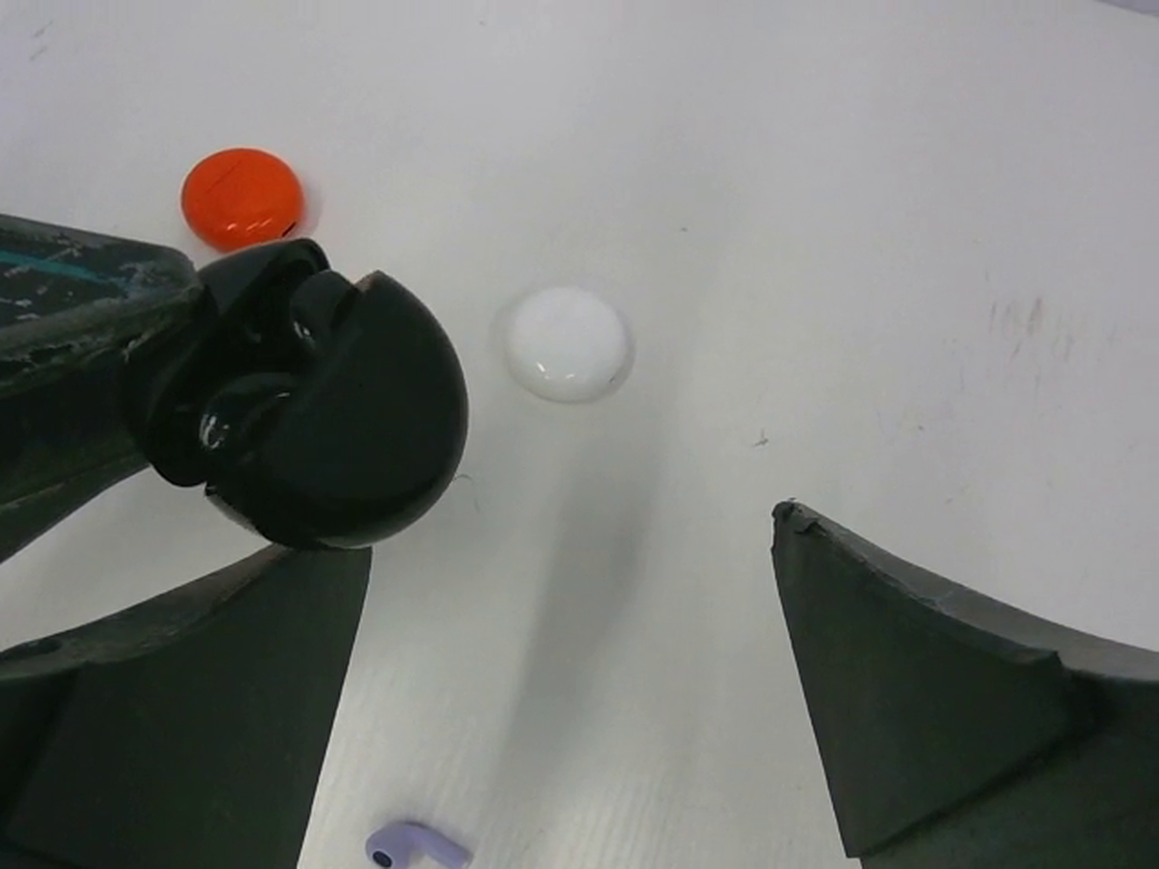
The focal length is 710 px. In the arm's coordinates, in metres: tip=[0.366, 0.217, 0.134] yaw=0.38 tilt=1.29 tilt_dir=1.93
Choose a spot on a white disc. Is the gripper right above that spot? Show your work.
White disc: pixel (569, 343)
Spot straight below the gripper: (549, 611)
Error right in the picture ≈ 0.006 m
Error up in the picture ≈ 0.101 m
Picture right, in the arm's axes = (cos(yaw), sin(yaw)) = (cos(0.38), sin(0.38)) = (0.929, 0.371)
Picture up, in the arm's axes = (-sin(yaw), cos(yaw)) = (-0.371, 0.929)
Move = error right × picture right + error up × picture up = 0.006 × (0.929, 0.371) + 0.101 × (-0.371, 0.929) = (-0.032, 0.096) m
Target = tip + move = (0.366, 0.217) + (-0.032, 0.096) = (0.334, 0.313) m
Length of the move = √((-0.032)² + 0.096²) = 0.101 m
Lined up (within 0.02 m)? 0.101 ≥ 0.02, so no
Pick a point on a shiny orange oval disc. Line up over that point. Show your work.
Shiny orange oval disc: pixel (243, 198)
Spot straight below the gripper: (549, 611)
Error right in the picture ≈ -0.131 m
Error up in the picture ≈ 0.163 m
Picture right, in the arm's axes = (cos(yaw), sin(yaw)) = (cos(0.38), sin(0.38)) = (0.929, 0.371)
Picture up, in the arm's axes = (-sin(yaw), cos(yaw)) = (-0.371, 0.929)
Move = error right × picture right + error up × picture up = -0.131 × (0.929, 0.371) + 0.163 × (-0.371, 0.929) = (-0.182, 0.103) m
Target = tip + move = (0.366, 0.217) + (-0.182, 0.103) = (0.184, 0.320) m
Length of the move = √((-0.182)² + 0.103²) = 0.209 m
Lined up before the move (within 0.02 m)? 0.209 ≥ 0.02, so no
